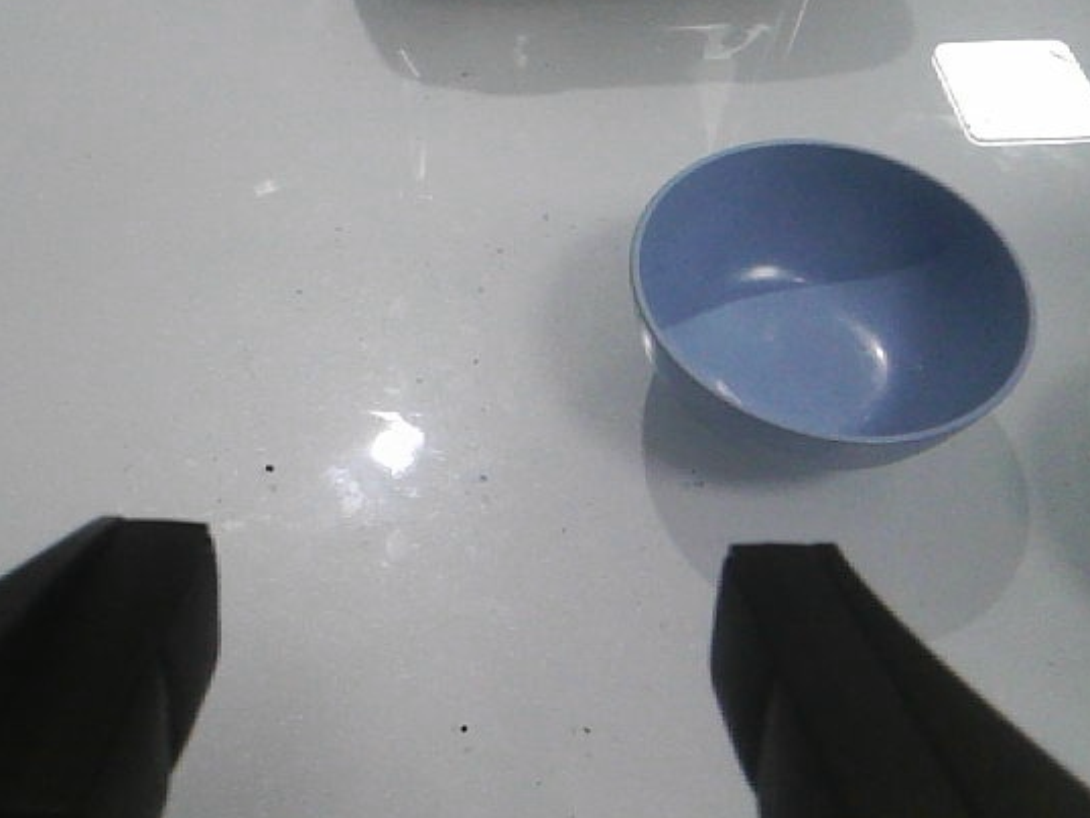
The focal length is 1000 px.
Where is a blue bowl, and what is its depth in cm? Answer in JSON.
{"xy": [827, 295], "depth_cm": 40.0}
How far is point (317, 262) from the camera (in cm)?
41.7
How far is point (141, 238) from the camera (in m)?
0.426
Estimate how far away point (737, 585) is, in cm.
10.4
